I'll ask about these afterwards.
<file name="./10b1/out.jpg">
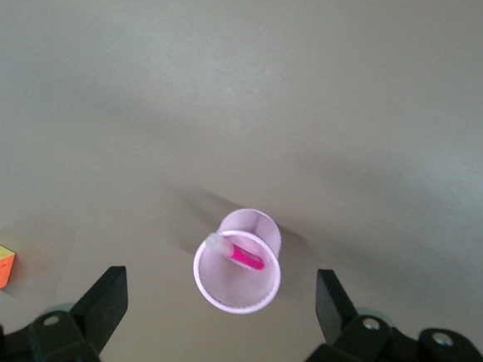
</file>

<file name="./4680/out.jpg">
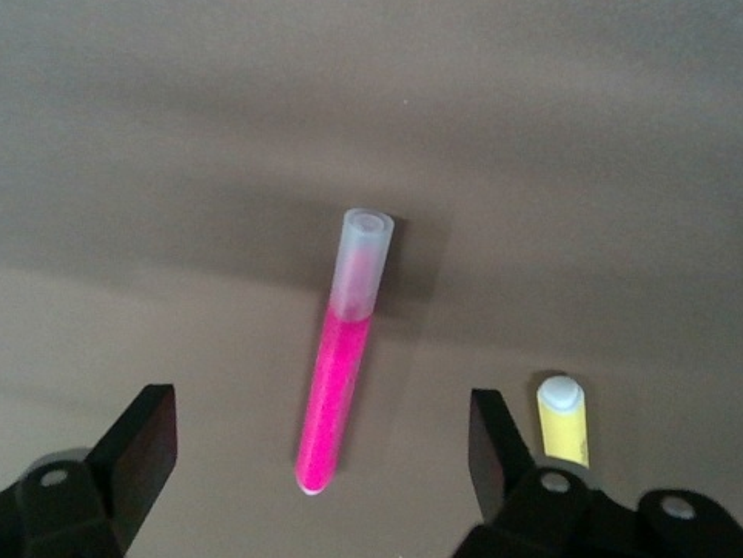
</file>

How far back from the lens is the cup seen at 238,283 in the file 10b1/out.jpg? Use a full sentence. Measured from the camera, the cup seen at 238,283 in the file 10b1/out.jpg is 0.382 m away.
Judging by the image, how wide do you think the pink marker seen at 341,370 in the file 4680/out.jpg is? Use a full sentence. The span of the pink marker seen at 341,370 in the file 4680/out.jpg from edge to edge is 0.016 m.
